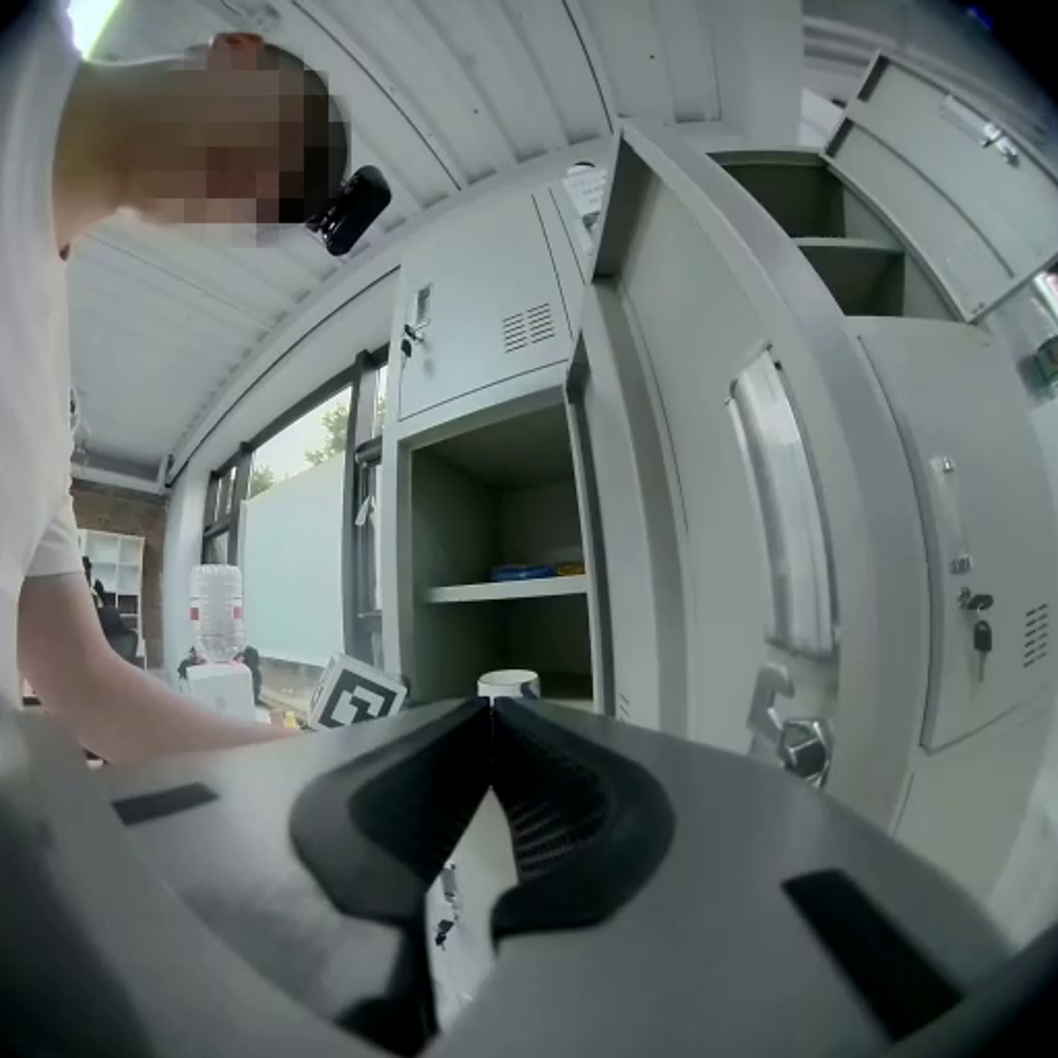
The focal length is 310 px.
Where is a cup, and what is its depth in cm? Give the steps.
Position in the image: (519, 685)
Endpoints: (478, 686), (538, 686)
Apparent size = 538 - 478 = 60 px
Physical size ≈ 7.1 cm
Distance = focal length × physical size / apparent size = 310 × 7.1 / 60 = 36.7 cm
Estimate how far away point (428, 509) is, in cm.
47.6
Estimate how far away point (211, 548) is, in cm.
255.3
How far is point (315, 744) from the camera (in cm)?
6.6
